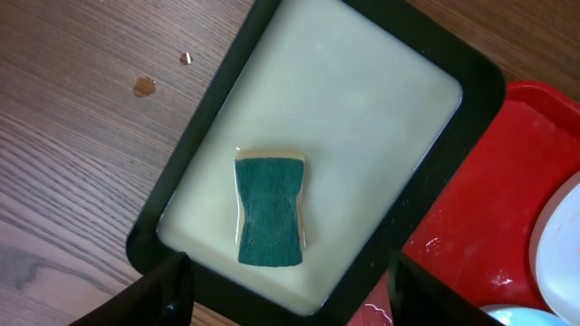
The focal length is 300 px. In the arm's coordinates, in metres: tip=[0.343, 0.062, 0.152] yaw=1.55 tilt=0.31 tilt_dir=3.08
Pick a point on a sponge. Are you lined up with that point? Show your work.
Sponge: at (268, 168)
Where the gripper would land: (287, 181)
Offset right in the image ≈ -0.013 m
Offset up in the image ≈ 0.010 m
Image right, in the arm's axes = (cos(yaw), sin(yaw)) = (cos(1.55), sin(1.55)) = (0.021, 1.000)
Image up, in the arm's axes = (-sin(yaw), cos(yaw)) = (-1.000, 0.021)
Move = offset right × image right + offset up × image up = -0.013 × (0.021, 1.000) + 0.010 × (-1.000, 0.021) = (-0.010, -0.013) m
New position = tip + move = (0.343, 0.062) + (-0.010, -0.013) = (0.333, 0.049) m
Length of the move = √((-0.010)² + (-0.013)²) = 0.016 m
Lined up (within 0.02 m)? 0.016 < 0.02, so yes
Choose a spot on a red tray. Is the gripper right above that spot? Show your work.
Red tray: at (468, 243)
Where the gripper would land: (287, 181)
Offset right in the image ≈ 0.167 m
Offset up in the image ≈ -0.064 m
Image right, in the arm's axes = (cos(yaw), sin(yaw)) = (cos(1.55), sin(1.55)) = (0.021, 1.000)
Image up, in the arm's axes = (-sin(yaw), cos(yaw)) = (-1.000, 0.021)
Move = offset right × image right + offset up × image up = 0.167 × (0.021, 1.000) + (-0.064) × (-1.000, 0.021) = (0.068, 0.166) m
New position = tip + move = (0.343, 0.062) + (0.068, 0.166) = (0.411, 0.228) m
Length of the move = √(0.068² + 0.166²) = 0.179 m
Lined up (within 0.02 m)? 0.179 ≥ 0.02, so no
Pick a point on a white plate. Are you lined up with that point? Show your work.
White plate: at (555, 244)
Where the gripper would land: (287, 181)
Offset right in the image ≈ 0.248 m
Offset up in the image ≈ -0.064 m
Image right, in the arm's axes = (cos(yaw), sin(yaw)) = (cos(1.55), sin(1.55)) = (0.021, 1.000)
Image up, in the arm's axes = (-sin(yaw), cos(yaw)) = (-1.000, 0.021)
Move = offset right × image right + offset up × image up = 0.248 × (0.021, 1.000) + (-0.064) × (-1.000, 0.021) = (0.069, 0.247) m
New position = tip + move = (0.343, 0.062) + (0.069, 0.247) = (0.412, 0.309) m
Length of the move = √(0.069² + 0.247²) = 0.256 m
Lined up (within 0.02 m)? 0.256 ≥ 0.02, so no
